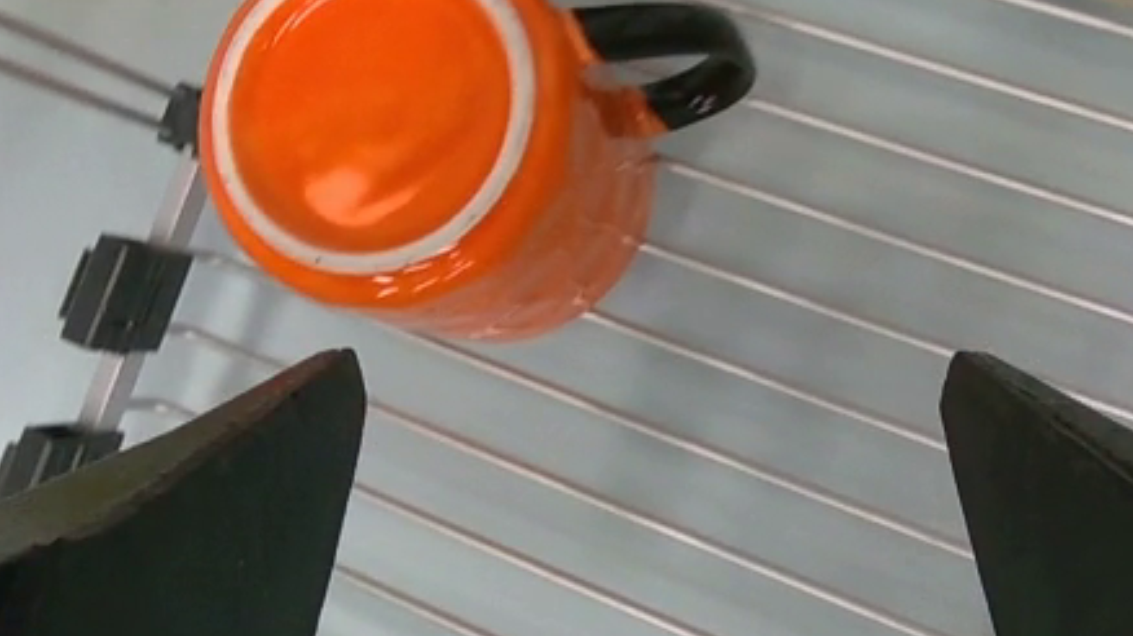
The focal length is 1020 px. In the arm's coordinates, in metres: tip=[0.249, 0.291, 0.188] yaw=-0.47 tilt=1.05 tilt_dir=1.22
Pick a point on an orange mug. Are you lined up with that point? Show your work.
Orange mug: pixel (376, 112)
Going straight down, the gripper lands at: (769, 395)
Error right in the image ≈ -0.066 m
Error up in the image ≈ 0.056 m
Image right, in the arm's axes = (cos(yaw), sin(yaw)) = (cos(-0.47), sin(-0.47)) = (0.892, -0.453)
Image up, in the arm's axes = (-sin(yaw), cos(yaw)) = (0.453, 0.892)
Move = error right · image right + error up · image up = -0.066 · (0.892, -0.453) + 0.056 · (0.453, 0.892) = (-0.034, 0.080) m
Goal = tip + move = (0.249, 0.291) + (-0.034, 0.080) = (0.215, 0.371) m
Length of the move = √((-0.034)² + 0.080²) = 0.087 m
Lined up (within 0.02 m)? 0.087 ≥ 0.02, so no
